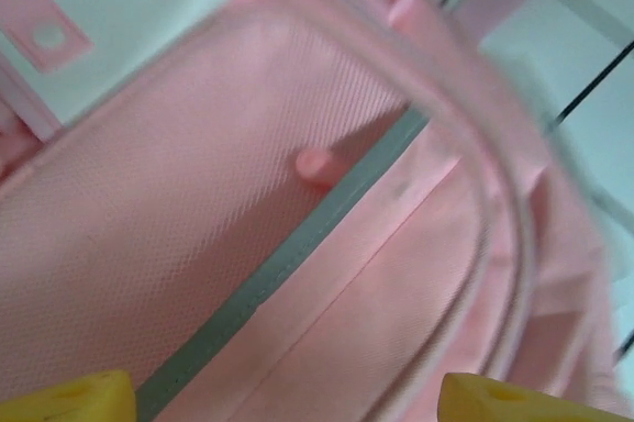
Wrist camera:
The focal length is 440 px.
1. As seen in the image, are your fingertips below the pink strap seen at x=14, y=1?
Yes.
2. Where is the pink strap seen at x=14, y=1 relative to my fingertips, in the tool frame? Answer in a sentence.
Measured from the fingertips in the gripper frame, the pink strap seen at x=14, y=1 lies 11.0 cm to the left, 8.0 cm up and 13.0 cm forward.
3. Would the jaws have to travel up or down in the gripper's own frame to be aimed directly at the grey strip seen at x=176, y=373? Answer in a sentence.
In gripper coordinates, the vertical direction toward the grey strip seen at x=176, y=373 is down.
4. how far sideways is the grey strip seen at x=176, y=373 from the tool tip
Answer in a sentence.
The arm's lateral step to align the jaws with the grey strip seen at x=176, y=373 is 3.3 cm to the left.
